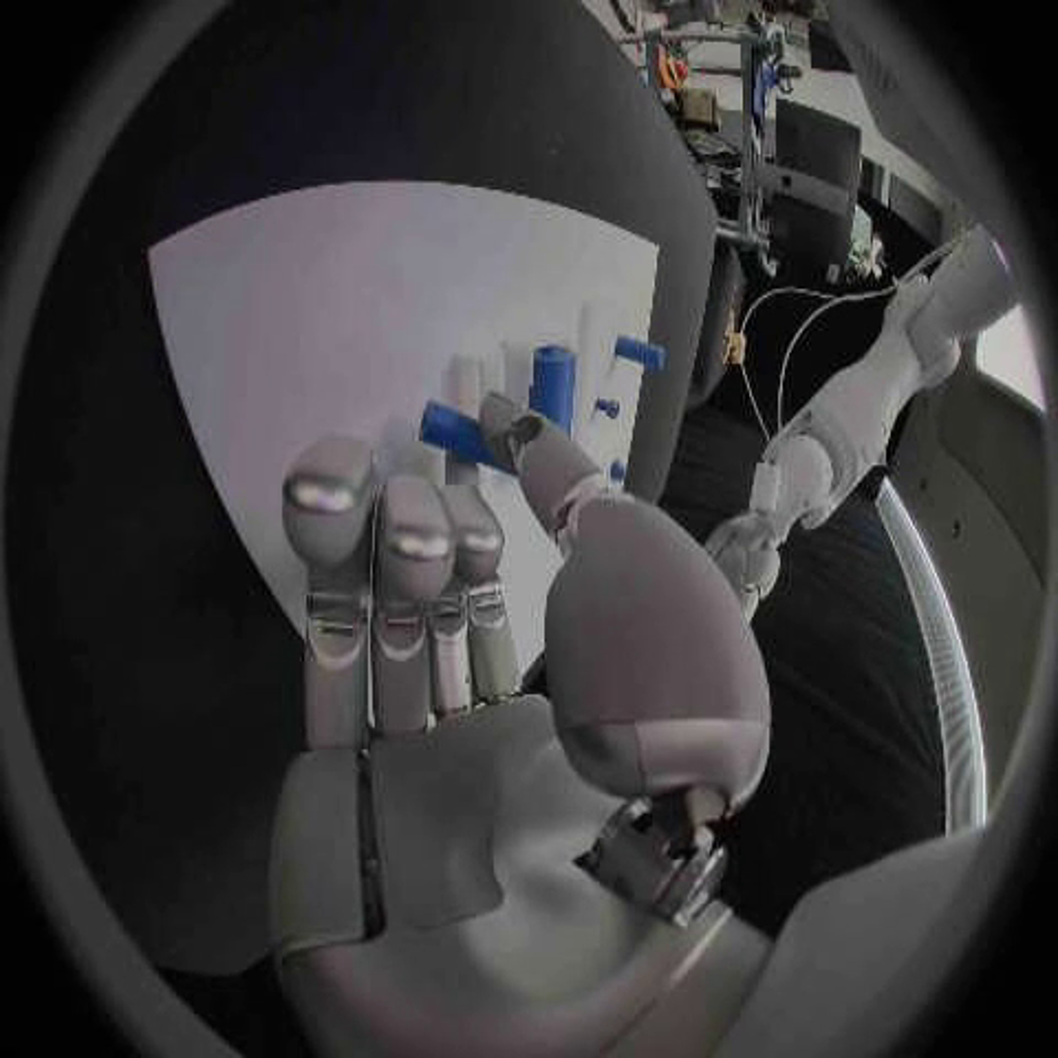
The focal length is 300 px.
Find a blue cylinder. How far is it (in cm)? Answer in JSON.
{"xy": [552, 386], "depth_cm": 15.1}
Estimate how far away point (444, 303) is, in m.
0.11
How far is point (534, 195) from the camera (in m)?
0.12
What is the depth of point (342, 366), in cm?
9.3
